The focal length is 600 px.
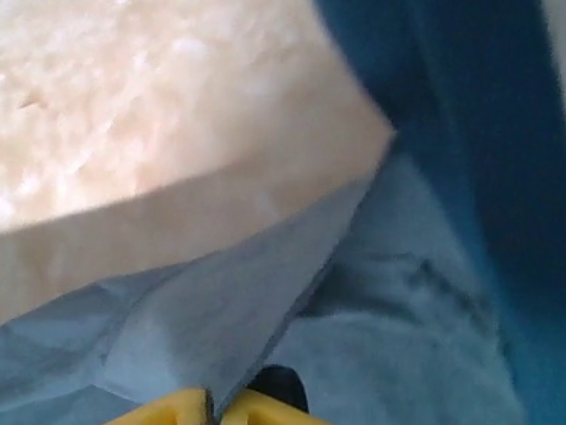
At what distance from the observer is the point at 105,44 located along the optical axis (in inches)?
13.03

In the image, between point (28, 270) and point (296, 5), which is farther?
point (28, 270)

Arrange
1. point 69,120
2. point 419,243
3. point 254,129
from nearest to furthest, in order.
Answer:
point 419,243 < point 254,129 < point 69,120

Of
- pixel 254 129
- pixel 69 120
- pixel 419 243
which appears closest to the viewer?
pixel 419 243

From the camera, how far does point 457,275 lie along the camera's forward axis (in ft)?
0.79

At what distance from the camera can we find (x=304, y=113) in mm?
273

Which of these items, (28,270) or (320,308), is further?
(28,270)

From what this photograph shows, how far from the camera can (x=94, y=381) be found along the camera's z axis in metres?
0.32

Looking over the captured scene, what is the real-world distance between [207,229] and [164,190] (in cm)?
3.4

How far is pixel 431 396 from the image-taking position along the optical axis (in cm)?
25.0

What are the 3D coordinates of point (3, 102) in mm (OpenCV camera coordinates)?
(-188, -74, 381)

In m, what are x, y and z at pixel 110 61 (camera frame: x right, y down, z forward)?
(-0.099, -0.086, 0.330)

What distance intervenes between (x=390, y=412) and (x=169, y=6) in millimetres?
223

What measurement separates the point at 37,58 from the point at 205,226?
16.6 centimetres

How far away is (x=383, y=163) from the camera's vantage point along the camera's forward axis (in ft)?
0.83

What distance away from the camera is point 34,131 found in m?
0.37

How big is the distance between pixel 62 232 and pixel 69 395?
3.84 inches

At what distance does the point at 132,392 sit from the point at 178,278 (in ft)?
0.20

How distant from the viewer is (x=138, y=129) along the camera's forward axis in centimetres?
32.3

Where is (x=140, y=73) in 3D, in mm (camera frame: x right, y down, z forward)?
(-78, -76, 320)

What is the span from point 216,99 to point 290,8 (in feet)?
0.19

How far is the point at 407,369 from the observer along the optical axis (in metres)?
0.25

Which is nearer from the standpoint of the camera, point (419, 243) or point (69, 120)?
point (419, 243)
